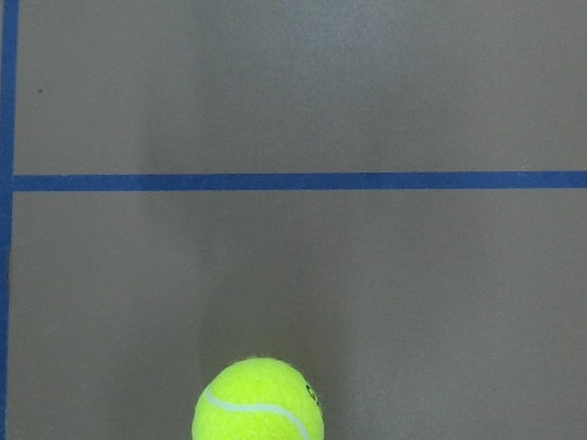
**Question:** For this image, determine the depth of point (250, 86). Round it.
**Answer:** I'd estimate 31 cm.

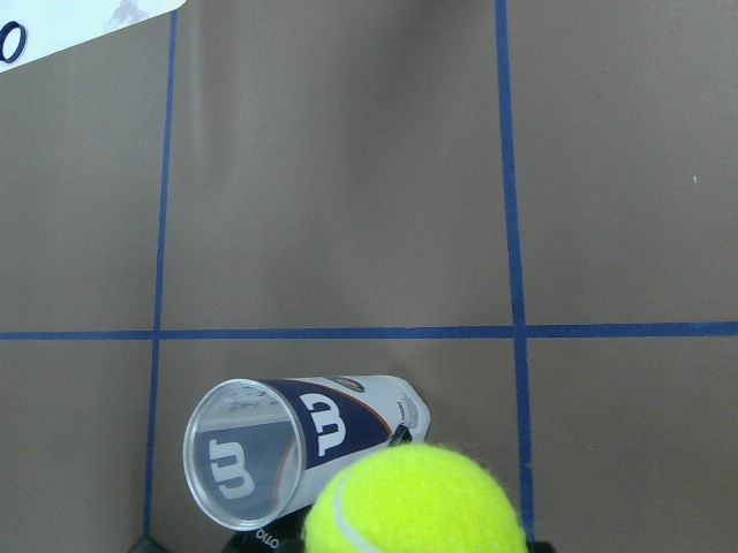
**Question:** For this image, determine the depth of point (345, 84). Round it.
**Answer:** I'd estimate 54 cm.

